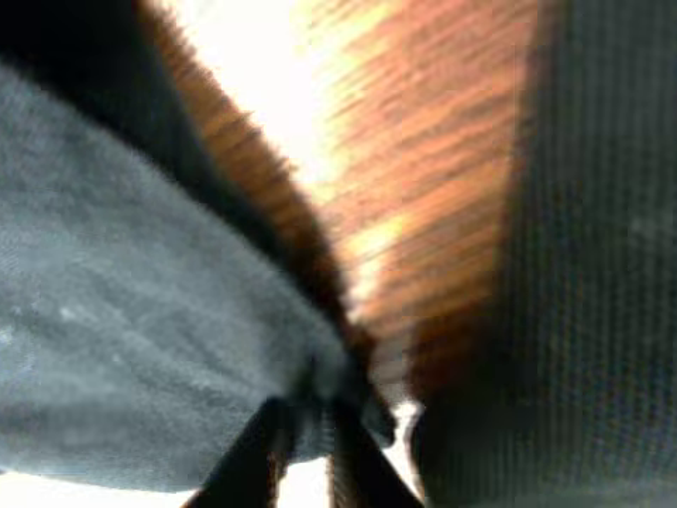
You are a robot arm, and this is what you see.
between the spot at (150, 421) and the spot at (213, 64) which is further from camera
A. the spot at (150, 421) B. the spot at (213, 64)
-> A
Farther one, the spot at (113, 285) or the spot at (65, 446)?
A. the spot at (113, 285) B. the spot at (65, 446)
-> B
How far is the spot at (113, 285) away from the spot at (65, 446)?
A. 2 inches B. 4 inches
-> A
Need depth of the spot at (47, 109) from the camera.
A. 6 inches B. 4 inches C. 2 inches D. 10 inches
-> C
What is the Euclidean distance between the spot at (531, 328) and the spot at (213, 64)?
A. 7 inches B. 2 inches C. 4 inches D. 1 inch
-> B
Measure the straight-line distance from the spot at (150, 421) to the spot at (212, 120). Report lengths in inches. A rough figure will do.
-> 3 inches.
